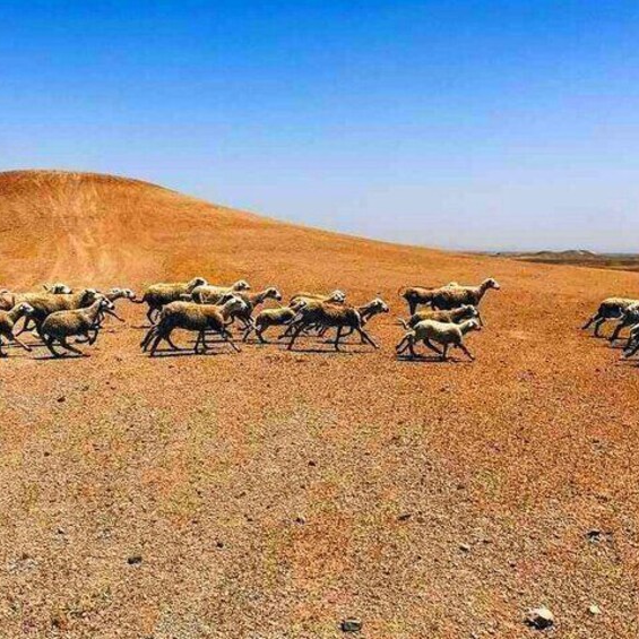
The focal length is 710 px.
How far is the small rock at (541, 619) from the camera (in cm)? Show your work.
Edges: (525, 619), (554, 619)
Physical size ≈ 30.1 cm
Size in pixels = 554 - 525 = 29 px
Distance = focal length * physical size / size in pixels = 710 * 30.1 / 29 = 736.9 cm
